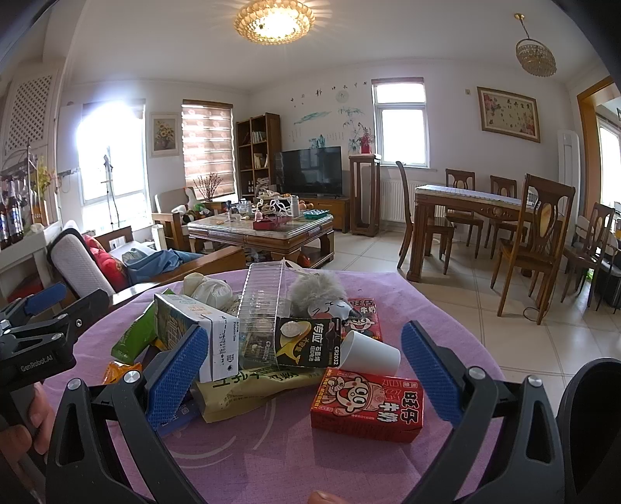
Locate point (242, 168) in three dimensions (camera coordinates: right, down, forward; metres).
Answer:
(-1.179, -1.742, 4.177)

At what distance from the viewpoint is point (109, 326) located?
0.849 feet

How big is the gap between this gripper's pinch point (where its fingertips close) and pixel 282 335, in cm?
9.4

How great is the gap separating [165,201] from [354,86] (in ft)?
10.967

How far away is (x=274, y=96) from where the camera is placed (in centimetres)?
364.8

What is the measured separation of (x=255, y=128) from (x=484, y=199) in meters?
3.799

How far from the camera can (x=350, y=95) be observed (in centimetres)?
296.8

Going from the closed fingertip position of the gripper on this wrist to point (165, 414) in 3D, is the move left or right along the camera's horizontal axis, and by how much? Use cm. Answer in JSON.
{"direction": "left", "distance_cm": 5.1}

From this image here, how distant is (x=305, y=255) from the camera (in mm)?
2217

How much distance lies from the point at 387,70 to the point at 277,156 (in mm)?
2341

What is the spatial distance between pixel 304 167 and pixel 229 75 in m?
2.159

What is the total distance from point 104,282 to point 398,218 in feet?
11.001

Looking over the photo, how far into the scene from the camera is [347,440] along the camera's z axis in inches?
5.33

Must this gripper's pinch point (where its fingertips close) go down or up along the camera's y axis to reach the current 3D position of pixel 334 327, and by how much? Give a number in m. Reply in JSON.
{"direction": "down", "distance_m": 0.026}

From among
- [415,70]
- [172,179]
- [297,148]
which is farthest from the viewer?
[297,148]

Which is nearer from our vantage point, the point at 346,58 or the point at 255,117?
the point at 346,58

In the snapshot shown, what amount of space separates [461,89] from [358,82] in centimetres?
155.9

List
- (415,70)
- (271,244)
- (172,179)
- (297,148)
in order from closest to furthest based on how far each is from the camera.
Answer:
1. (271,244)
2. (415,70)
3. (172,179)
4. (297,148)

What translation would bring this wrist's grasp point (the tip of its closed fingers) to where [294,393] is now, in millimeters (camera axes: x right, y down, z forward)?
(-11, 79, 56)

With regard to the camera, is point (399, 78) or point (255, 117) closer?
point (399, 78)

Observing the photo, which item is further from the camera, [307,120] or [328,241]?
[307,120]

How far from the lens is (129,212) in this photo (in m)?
2.691

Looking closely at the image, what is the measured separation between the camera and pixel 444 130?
243.9 centimetres

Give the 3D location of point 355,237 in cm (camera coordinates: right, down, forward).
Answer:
(65.6, -29.3, 306.4)

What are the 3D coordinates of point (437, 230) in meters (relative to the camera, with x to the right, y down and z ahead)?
(1.177, -0.266, 1.887)

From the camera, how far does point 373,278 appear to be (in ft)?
1.300

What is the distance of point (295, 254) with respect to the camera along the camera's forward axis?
199.3 centimetres
